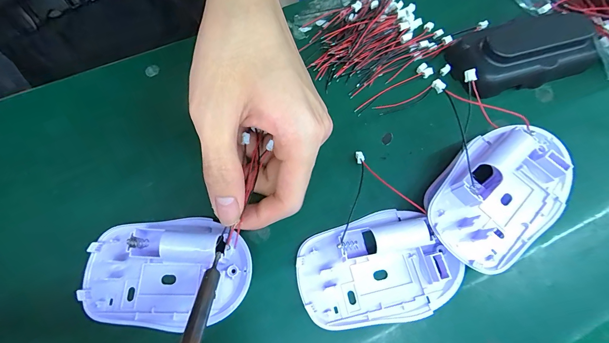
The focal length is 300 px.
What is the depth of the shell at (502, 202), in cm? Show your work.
Opposite edges: (446, 248), (556, 137)
Physical size ≈ 9.5 cm
Size in pixels = sqrt((556 - 446)^2 + (248 - 137)^2) = 156 px
Distance = focal length * physical size / size in pixels = 300 * 9.5 / 156 = 18.3 cm
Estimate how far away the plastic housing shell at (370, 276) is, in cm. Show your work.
Opposite edges: (295, 267), (465, 267)
Physical size ≈ 9.9 cm
Size in pixels = 465 - 295 = 170 px
Distance = focal length * physical size / size in pixels = 300 * 9.9 / 170 = 17.5 cm
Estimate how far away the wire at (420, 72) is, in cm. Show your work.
Opposite edges: (355, 112), (427, 64)
Physical size ≈ 6.6 cm
Size in pixels = sqrt((427 - 355)^2 + (112 - 64)^2) = 87 px
Distance = focal length * physical size / size in pixels = 300 * 6.6 / 87 = 22.8 cm
